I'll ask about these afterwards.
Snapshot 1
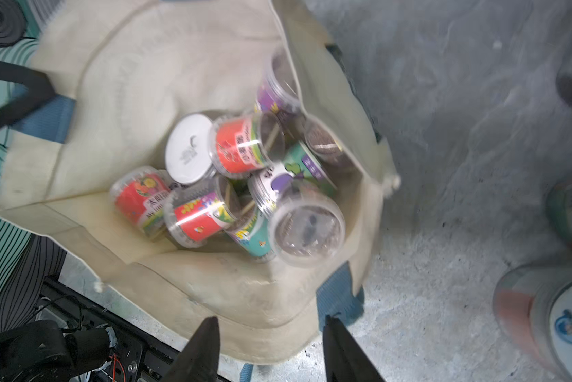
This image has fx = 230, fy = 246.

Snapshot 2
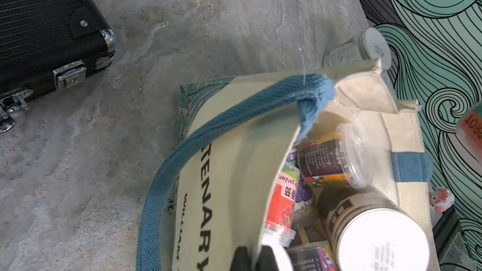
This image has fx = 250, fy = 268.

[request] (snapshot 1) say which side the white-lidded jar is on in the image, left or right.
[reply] Left
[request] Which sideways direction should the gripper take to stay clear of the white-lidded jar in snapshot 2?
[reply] Left
